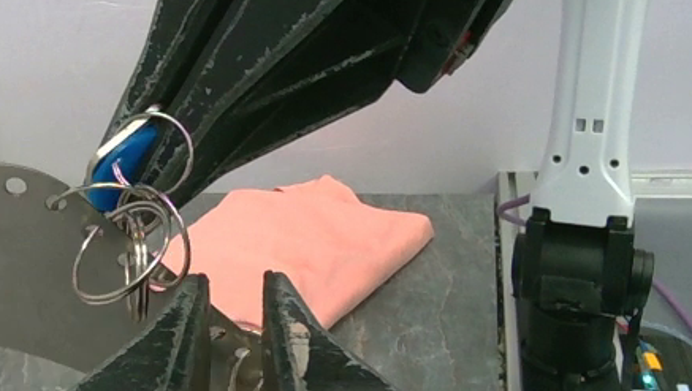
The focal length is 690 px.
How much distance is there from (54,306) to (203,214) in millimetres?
694

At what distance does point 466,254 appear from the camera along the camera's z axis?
718 millimetres

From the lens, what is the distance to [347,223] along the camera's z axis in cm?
73.6

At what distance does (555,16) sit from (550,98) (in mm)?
92

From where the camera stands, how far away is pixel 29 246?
13.3 cm

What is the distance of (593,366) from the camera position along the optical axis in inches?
21.53

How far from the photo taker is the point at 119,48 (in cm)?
82.8

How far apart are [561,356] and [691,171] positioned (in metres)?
0.370

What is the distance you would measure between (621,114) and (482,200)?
0.338 meters

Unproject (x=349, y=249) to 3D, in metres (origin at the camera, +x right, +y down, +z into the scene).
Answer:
(0.001, 0.054, 0.695)

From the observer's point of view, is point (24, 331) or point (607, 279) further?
point (607, 279)

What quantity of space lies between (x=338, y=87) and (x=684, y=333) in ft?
1.747

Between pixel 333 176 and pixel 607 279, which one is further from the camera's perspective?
pixel 333 176

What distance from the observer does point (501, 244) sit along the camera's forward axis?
72.8 centimetres

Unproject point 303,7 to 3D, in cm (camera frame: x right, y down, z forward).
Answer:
(-0.8, -3.4, 12.5)

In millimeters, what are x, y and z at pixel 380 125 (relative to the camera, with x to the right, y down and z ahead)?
(38, -83, 839)

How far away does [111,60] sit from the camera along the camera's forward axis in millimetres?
840

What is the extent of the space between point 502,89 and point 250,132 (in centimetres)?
67.3

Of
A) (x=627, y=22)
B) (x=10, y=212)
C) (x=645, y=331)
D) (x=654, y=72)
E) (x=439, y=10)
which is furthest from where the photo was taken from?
(x=654, y=72)

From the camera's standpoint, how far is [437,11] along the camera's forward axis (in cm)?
15.3

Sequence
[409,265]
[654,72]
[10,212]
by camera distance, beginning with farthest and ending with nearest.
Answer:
[654,72]
[409,265]
[10,212]

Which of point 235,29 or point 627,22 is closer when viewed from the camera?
point 235,29

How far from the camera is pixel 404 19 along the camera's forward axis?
0.505 ft
